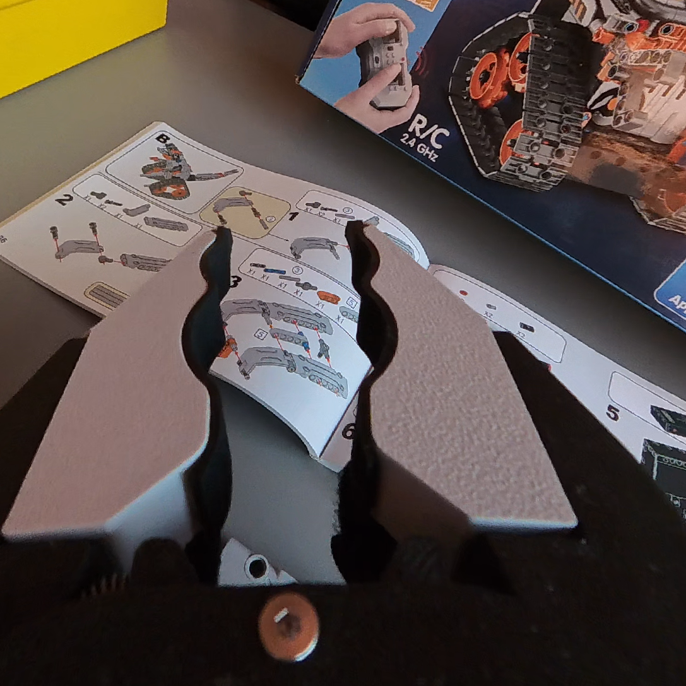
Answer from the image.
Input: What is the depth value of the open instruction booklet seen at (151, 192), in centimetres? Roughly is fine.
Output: The depth is 25 cm.
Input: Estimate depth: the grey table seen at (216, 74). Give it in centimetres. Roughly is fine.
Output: 32 cm.
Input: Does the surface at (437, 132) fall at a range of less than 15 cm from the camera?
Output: No.
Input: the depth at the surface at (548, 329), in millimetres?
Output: Roughly 262 mm.
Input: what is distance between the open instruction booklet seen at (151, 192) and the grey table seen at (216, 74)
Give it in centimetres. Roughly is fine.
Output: It comes to 13 cm.
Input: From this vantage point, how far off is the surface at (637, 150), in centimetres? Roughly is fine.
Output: I'd say 23 cm.
